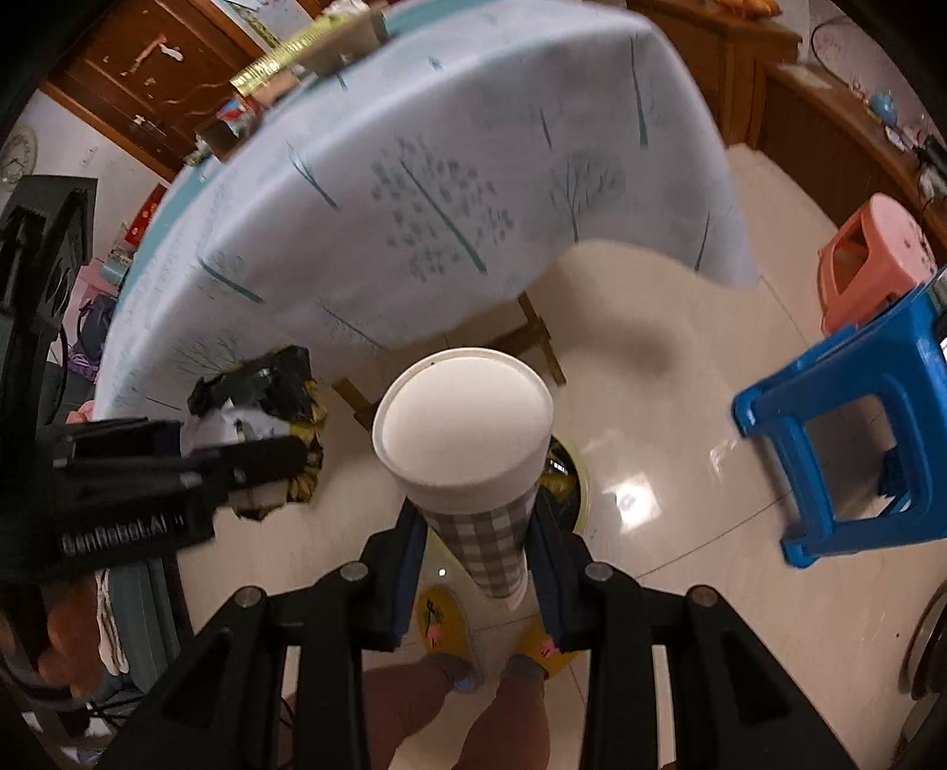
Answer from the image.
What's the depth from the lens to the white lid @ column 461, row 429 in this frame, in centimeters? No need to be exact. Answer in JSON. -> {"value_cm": 8}
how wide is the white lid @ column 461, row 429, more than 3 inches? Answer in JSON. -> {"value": false}
